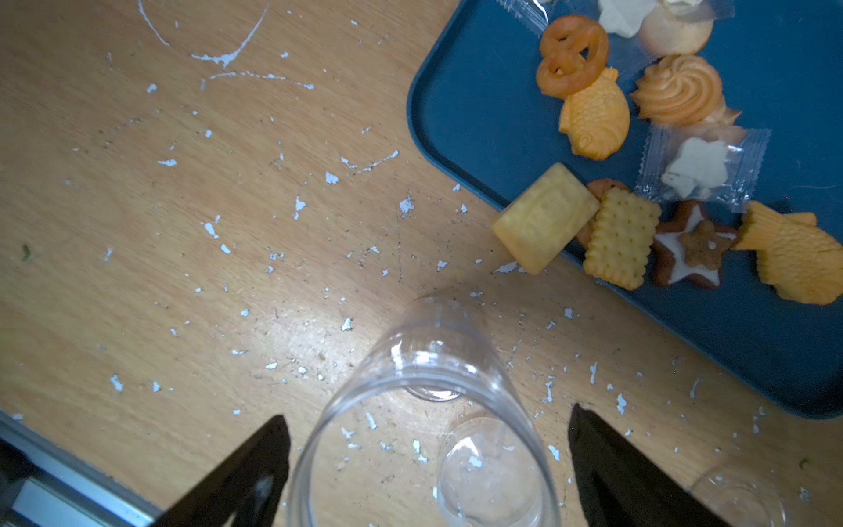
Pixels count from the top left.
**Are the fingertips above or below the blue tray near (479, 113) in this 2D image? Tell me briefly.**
The fingertips appear below the blue tray near (479, 113) in the 2D image.

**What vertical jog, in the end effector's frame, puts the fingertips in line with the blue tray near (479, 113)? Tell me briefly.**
The blue tray near (479, 113) is 8.2 cm up.

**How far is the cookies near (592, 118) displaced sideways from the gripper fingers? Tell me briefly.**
9.1 cm right.

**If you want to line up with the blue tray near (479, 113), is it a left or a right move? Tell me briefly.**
From what I can see, right.

